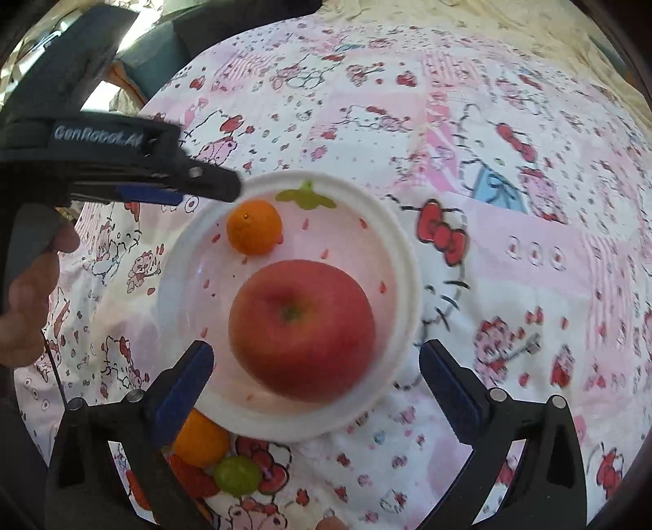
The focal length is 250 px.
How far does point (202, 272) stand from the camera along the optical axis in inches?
8.01

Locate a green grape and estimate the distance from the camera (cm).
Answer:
(237, 474), 11.8 cm

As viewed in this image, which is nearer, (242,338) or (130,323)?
(242,338)

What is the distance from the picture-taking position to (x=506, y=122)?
177 millimetres

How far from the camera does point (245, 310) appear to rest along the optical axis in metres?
0.116

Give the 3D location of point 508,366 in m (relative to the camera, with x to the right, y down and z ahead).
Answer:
(0.128, 0.063, 0.121)

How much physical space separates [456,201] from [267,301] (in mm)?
148

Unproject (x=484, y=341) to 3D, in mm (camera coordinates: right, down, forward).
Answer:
(111, 46, 134)

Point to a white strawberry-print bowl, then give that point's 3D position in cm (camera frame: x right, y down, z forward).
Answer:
(408,260), at (5.9, -0.7, 15.4)

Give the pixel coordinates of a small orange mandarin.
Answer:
[255, 227]

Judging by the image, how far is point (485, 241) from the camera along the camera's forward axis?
0.146 m

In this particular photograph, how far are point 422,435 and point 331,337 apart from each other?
0.096 m

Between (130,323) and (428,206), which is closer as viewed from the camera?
(428,206)

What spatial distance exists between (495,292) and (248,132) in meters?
0.282

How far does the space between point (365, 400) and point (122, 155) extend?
0.166 m

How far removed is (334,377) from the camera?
0.375 feet

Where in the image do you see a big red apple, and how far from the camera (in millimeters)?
[300, 327], 108 millimeters

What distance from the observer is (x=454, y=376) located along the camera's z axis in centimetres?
7.5

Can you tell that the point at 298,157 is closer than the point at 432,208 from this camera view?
No

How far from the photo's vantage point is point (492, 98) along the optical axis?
0.632ft

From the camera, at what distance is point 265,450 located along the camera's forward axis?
0.141m
